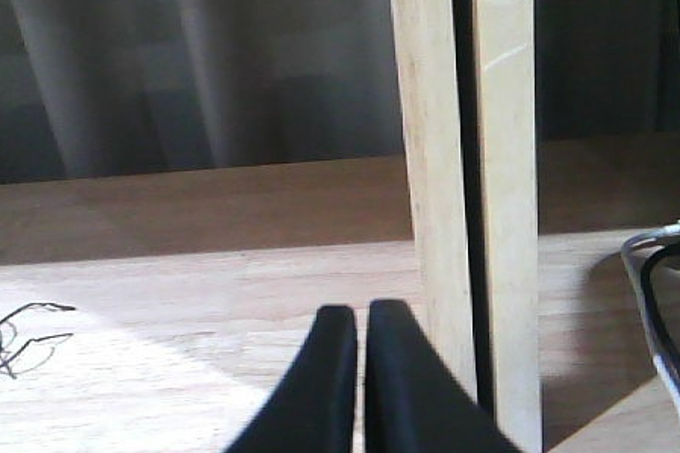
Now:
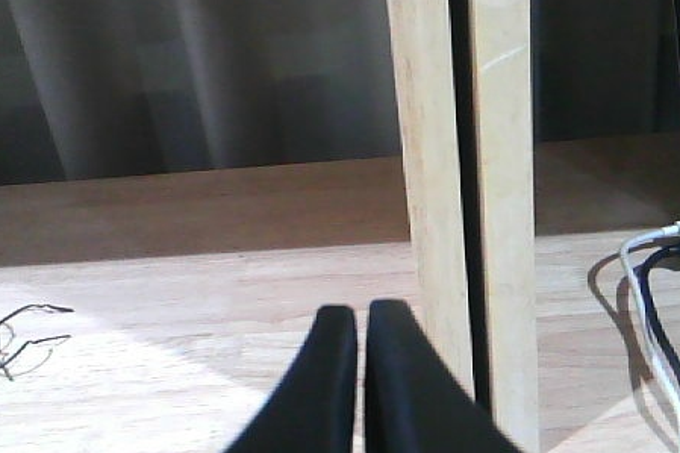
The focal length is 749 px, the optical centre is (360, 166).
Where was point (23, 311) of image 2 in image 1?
[25, 309]
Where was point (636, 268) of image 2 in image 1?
[638, 267]
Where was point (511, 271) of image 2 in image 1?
[513, 270]
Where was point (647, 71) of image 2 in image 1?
[649, 71]
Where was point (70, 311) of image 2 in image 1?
[72, 309]
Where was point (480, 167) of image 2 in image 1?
[483, 165]
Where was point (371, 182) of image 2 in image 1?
[373, 181]
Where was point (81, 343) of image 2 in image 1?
[83, 341]
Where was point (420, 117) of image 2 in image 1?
[423, 115]
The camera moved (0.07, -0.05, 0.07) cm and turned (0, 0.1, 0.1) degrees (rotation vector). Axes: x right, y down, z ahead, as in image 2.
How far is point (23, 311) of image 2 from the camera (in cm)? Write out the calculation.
In image 1: (25, 309)
Lens distortion: small
With the camera's turn undone = (25, 309) rotated by (0, -0.1, -0.1) degrees = (24, 310)
Parallax in x = 24 − 23 = 1 px, too small to triangulate
Depth ≈ 43.9 cm
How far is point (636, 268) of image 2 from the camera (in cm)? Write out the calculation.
In image 1: (638, 267)
Lens distortion: small
With the camera's turn undone = (638, 267) rotated by (0, -0.1, -0.1) degrees = (637, 266)
Parallax in y = 266 − 268 = -2 px, too small to triangulate
Depth ≈ 40.3 cm
